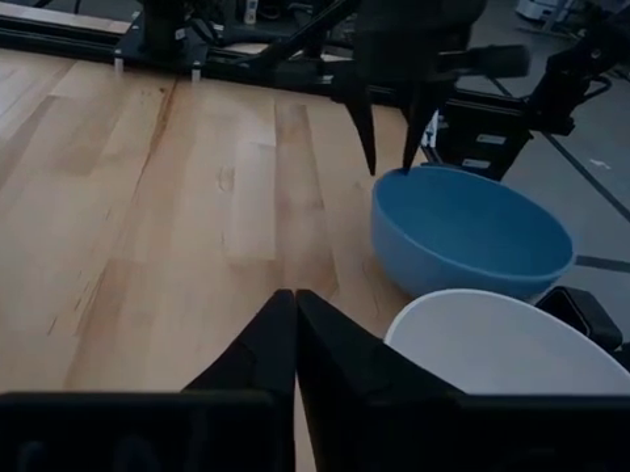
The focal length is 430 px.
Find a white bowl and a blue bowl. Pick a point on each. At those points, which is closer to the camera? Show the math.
White bowl: pixel (495, 346), depth ~ 26.8 cm
Blue bowl: pixel (462, 235), depth ~ 38.3 cm
Compare the depths: 26.8 < 38.3
Closer to the camera: white bowl
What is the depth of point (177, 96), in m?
0.56
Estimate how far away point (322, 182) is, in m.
0.47
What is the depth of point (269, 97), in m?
0.61
